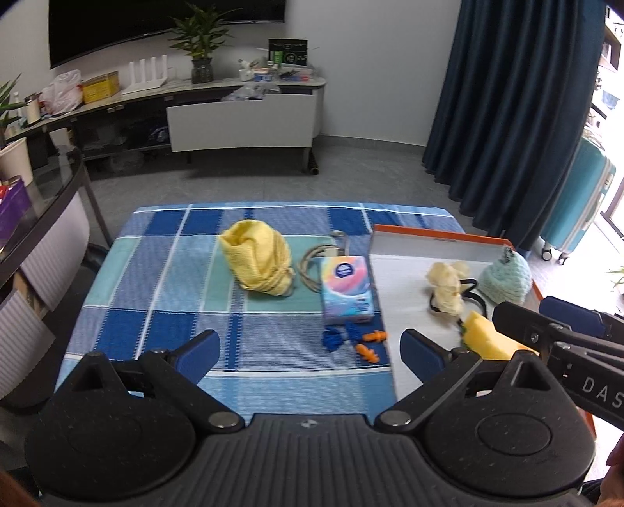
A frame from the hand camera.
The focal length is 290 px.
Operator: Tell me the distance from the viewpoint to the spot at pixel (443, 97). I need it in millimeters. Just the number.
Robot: 1272
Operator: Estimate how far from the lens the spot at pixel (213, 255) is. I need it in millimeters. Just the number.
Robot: 373
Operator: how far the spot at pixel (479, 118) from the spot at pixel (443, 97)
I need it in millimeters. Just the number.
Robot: 352
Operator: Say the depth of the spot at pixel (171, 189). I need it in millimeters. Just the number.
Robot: 1196
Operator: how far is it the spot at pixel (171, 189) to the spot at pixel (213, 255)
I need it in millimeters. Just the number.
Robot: 1027
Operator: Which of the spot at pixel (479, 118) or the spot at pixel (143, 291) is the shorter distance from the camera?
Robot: spot at pixel (143, 291)
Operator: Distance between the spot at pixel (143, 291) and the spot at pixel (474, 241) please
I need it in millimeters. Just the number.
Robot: 457
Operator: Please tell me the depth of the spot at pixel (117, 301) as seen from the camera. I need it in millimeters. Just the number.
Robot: 300
